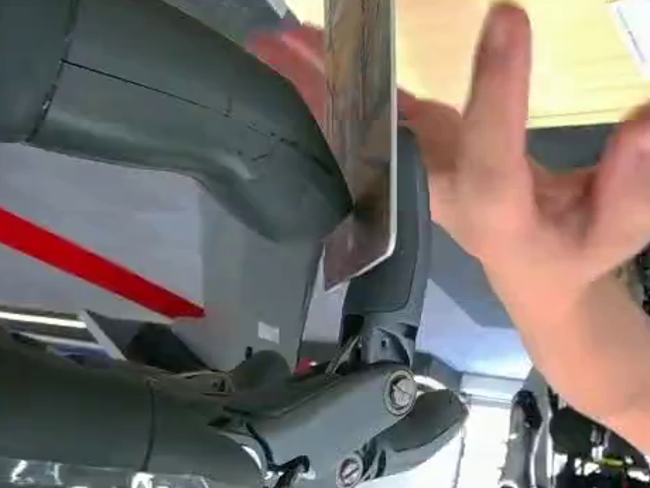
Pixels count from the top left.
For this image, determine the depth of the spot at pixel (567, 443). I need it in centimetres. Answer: 169.0
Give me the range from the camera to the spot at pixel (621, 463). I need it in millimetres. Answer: 1680
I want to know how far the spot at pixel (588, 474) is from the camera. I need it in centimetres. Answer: 172.5
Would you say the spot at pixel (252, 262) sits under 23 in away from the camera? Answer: no
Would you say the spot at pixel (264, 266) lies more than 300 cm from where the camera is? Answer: no
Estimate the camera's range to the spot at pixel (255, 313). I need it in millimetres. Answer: 1131
